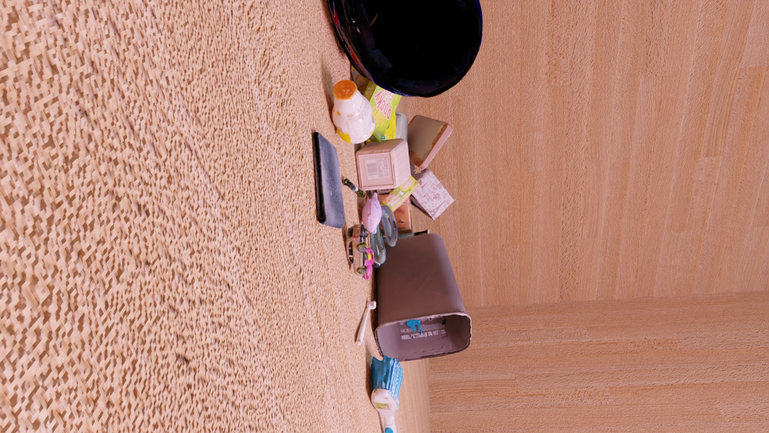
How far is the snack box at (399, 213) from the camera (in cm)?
138.1
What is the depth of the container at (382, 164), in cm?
109.7
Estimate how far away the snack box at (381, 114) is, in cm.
108.8
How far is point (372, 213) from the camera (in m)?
1.053
